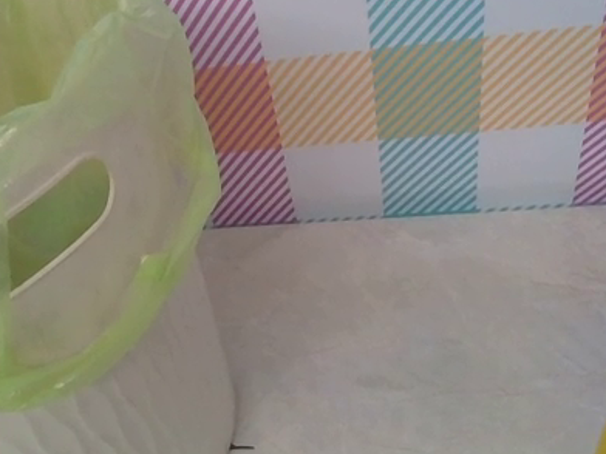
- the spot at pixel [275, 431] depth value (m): 0.434
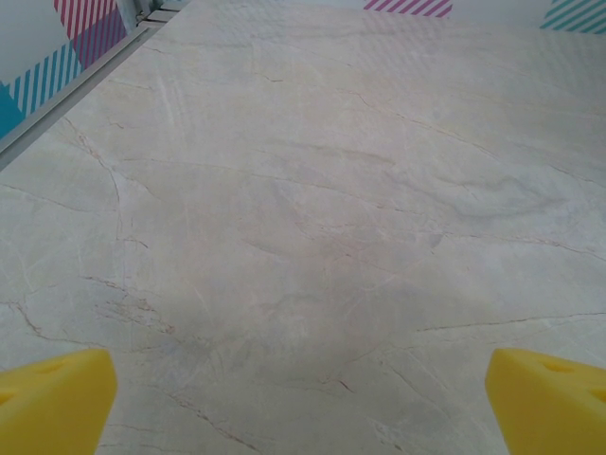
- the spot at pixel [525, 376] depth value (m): 0.079
